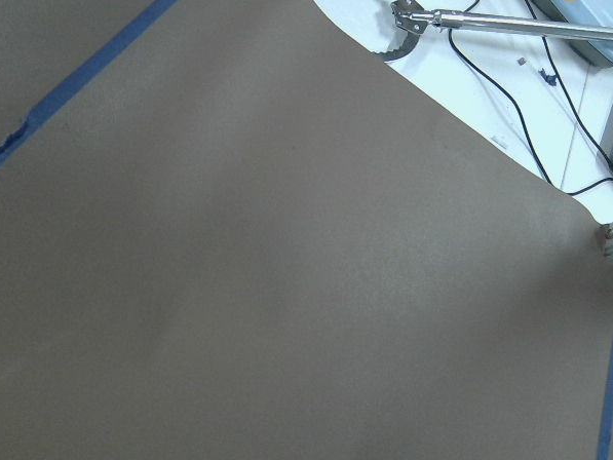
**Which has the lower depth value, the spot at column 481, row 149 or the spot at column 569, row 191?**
spot at column 481, row 149

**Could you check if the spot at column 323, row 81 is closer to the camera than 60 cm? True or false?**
True

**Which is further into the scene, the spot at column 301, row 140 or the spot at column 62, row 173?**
spot at column 301, row 140

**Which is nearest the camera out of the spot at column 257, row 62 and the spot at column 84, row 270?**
spot at column 84, row 270

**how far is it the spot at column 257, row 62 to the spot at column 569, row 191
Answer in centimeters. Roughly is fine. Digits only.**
43

